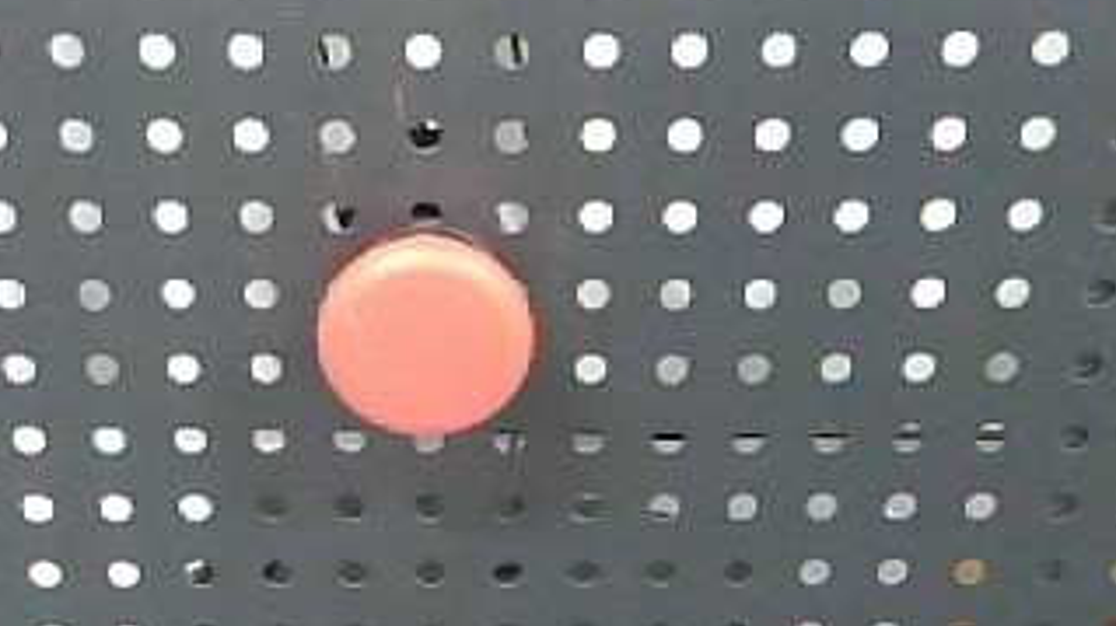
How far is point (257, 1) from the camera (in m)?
0.302
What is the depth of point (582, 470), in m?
0.343
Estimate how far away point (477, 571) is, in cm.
35.3
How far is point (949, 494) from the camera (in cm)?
34.5
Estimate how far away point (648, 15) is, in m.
0.302
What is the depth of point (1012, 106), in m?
0.310
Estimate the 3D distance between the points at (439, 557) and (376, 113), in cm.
9.4
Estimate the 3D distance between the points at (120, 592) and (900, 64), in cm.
18.6
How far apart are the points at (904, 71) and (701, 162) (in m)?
0.039
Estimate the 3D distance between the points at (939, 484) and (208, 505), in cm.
14.7
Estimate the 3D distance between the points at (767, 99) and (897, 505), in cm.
9.0
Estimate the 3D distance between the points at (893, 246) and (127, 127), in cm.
14.3
